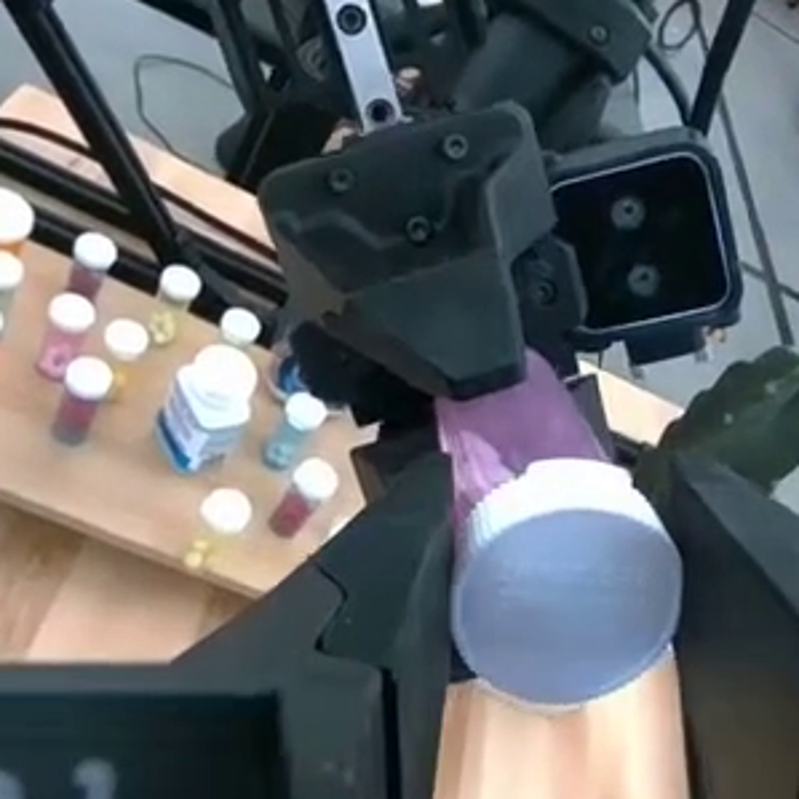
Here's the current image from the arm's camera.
Q: If someone wrongly assumed the cap at [565, 621] and the bottle at [209, 407] were equally far from the camera, would they overestimate or underestimate how big the cap at [565, 621] is compared with the bottle at [209, 407]? Answer in JSON.
A: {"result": "overestimate"}
Q: If a robot cleared objects in order of distance from the camera, nearest first, would the bottle at [209, 407] be cleared before the cap at [565, 621]? Answer in JSON.
A: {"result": "no"}
Q: To make the cap at [565, 621] bump the bottle at [209, 407] by a sideways shove, should the shove go rightward or leftward, as the camera sees it? Answer in JSON.
A: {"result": "leftward"}
Q: Which vertical edge of the frame is the closest one to the cap at [565, 621], right or left? Answer in JSON.
A: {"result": "right"}
